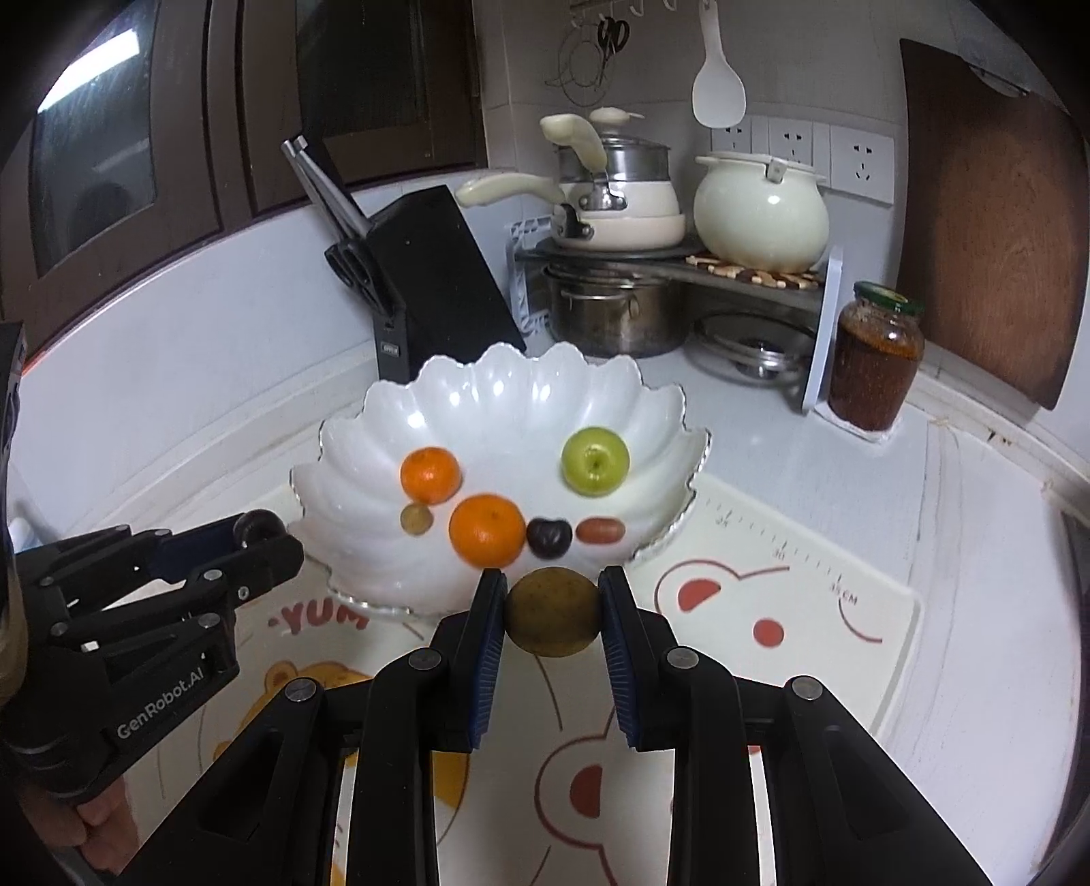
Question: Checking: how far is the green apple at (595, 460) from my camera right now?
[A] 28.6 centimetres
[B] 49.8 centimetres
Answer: A

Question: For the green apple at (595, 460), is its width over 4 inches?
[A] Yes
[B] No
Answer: B

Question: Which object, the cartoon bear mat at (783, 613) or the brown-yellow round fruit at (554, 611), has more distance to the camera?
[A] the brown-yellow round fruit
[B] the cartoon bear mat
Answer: B

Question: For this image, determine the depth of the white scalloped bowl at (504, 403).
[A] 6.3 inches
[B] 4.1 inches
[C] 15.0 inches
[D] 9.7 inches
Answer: C

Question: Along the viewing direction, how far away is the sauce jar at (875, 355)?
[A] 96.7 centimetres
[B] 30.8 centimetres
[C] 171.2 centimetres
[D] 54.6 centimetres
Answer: B

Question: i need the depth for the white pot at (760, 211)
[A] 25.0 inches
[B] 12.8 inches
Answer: B

